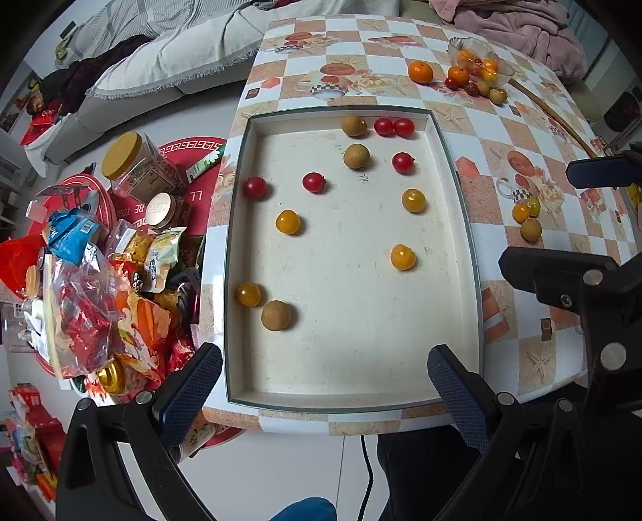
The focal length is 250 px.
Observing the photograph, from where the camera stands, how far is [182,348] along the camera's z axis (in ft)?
1.12

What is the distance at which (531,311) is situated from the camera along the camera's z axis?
19.9 cm

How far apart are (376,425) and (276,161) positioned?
11.26 inches

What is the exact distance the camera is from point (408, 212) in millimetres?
224

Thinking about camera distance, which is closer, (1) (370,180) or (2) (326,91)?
(1) (370,180)

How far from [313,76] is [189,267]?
380mm

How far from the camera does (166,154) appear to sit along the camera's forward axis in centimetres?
51.8

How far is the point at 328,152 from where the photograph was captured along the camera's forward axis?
0.803 feet

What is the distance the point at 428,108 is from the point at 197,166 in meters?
0.49

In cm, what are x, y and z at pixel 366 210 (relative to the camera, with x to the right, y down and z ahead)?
(4.1, -6.0, 22.7)

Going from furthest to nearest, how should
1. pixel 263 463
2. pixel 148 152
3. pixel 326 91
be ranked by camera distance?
pixel 263 463
pixel 148 152
pixel 326 91

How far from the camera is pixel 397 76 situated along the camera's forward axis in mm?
273

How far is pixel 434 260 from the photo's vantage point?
213 millimetres

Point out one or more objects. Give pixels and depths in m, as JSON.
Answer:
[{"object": "white tray", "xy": [458, 225], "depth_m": 0.203}]

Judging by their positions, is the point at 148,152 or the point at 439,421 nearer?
the point at 439,421

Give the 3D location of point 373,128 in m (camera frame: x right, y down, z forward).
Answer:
(0.058, -0.168, 0.248)

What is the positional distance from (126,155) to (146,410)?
0.47 m

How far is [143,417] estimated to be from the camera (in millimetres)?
51
